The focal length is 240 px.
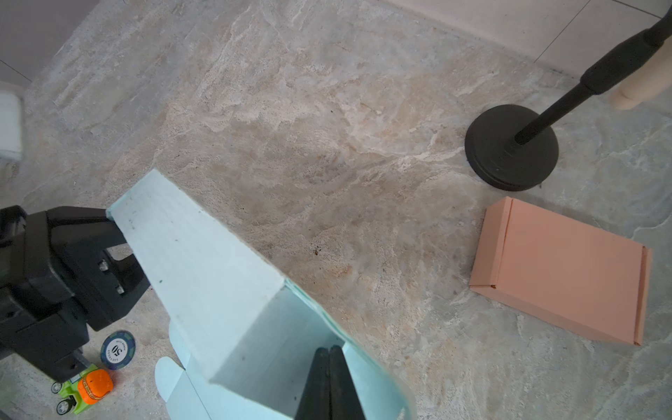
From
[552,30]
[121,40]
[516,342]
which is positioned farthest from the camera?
[121,40]

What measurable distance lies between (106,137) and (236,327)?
42.4 centimetres

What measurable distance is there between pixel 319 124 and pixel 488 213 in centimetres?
25.3

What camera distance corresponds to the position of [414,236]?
0.31 meters

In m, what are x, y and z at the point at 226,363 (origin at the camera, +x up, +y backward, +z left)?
(-0.044, -0.082, 0.033)

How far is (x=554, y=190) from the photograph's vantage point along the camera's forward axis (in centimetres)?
31.5

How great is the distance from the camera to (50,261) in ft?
0.39

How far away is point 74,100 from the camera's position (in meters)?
0.37

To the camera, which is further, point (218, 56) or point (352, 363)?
point (218, 56)

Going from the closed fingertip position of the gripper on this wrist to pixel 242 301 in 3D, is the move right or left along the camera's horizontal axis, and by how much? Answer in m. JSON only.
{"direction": "left", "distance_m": 0.030}

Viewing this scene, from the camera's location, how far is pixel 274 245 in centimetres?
31.0

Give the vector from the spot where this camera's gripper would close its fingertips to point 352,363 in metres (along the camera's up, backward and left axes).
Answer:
(-0.001, 0.000, -0.013)

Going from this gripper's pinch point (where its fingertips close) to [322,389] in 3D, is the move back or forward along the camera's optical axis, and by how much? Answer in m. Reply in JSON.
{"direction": "back", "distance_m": 0.024}

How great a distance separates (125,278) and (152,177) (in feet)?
0.23

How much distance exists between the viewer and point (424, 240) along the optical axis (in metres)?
0.31

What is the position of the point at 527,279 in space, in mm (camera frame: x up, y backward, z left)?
(-53, -252, -218)

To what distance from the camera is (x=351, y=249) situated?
30.7 centimetres

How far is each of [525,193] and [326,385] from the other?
37.3cm

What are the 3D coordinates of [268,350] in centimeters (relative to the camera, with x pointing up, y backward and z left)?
(-4.3, -8.8, 2.0)

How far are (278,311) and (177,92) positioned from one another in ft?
1.35

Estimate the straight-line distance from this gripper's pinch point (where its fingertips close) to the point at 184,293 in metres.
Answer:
0.06

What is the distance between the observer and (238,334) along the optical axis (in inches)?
3.34

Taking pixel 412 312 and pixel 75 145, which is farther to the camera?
pixel 75 145

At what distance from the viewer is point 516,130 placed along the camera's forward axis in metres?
0.31

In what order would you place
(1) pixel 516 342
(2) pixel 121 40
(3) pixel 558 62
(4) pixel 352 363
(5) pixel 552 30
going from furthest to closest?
(2) pixel 121 40 > (3) pixel 558 62 > (5) pixel 552 30 > (1) pixel 516 342 > (4) pixel 352 363

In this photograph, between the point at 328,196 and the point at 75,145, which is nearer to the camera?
the point at 328,196

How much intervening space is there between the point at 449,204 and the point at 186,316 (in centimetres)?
32.0
